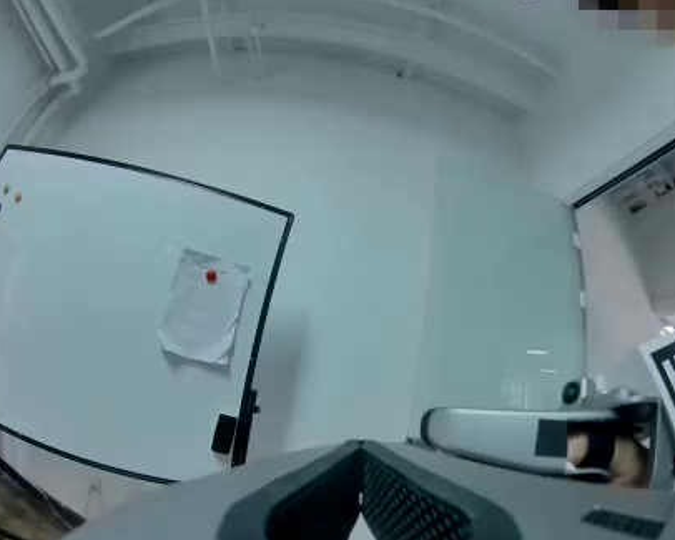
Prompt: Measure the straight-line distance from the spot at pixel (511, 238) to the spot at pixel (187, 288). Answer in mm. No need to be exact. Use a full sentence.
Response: The distance from the spot at pixel (511, 238) to the spot at pixel (187, 288) is 1381 millimeters.

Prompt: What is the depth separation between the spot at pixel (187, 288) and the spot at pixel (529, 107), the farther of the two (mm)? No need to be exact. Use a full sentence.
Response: Relative to the camera, the spot at pixel (529, 107) is deeper than the spot at pixel (187, 288) by 938 millimeters.

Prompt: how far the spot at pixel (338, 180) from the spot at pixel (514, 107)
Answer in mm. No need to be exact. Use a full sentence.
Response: The distance of the spot at pixel (338, 180) from the spot at pixel (514, 107) is about 1701 millimeters.

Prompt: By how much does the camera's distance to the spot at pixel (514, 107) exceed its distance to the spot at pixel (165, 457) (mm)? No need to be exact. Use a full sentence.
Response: The depth gap between the spot at pixel (165, 457) and the farther spot at pixel (514, 107) is 1132 millimeters.

